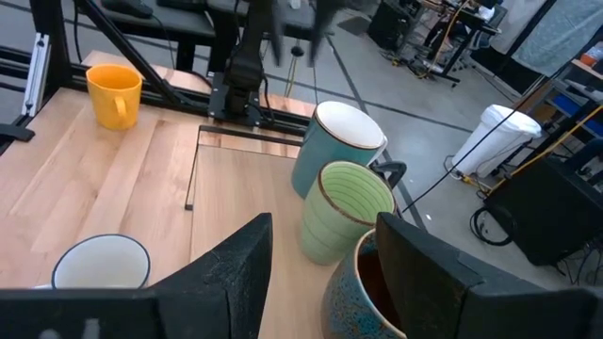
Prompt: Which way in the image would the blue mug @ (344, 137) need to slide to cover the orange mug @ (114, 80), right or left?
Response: left

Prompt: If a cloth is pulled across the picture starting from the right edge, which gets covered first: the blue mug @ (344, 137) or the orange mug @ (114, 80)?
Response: the blue mug

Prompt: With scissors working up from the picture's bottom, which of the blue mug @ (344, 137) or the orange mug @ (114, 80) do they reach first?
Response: the blue mug

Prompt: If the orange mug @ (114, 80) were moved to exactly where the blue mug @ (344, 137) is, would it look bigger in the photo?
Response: yes

